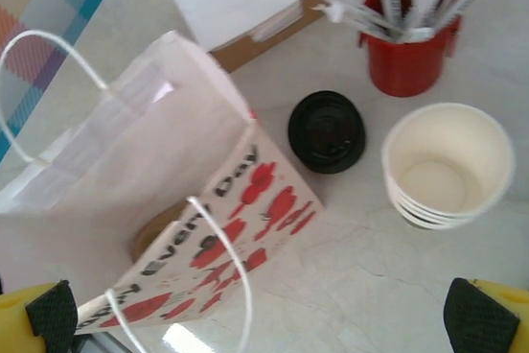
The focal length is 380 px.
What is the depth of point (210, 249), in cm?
29.7
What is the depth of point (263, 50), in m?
0.567
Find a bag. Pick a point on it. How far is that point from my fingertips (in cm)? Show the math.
Where the fingertips would meet: pixel (259, 300), depth ≈ 9.3 cm
Bag: pixel (172, 133), depth ≈ 37.2 cm
Forward = object depth - fingertip depth = 37.2 - 9.3 = 27.9 cm
Right of the fingertips ≈ -8.2 cm
Down from the fingertips ≈ -6.0 cm
Total distance = √(forward² + right² + down²) = √(27.9² + (-8.2)² + (-6.0)²) = 29.7 cm
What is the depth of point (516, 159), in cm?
41.9
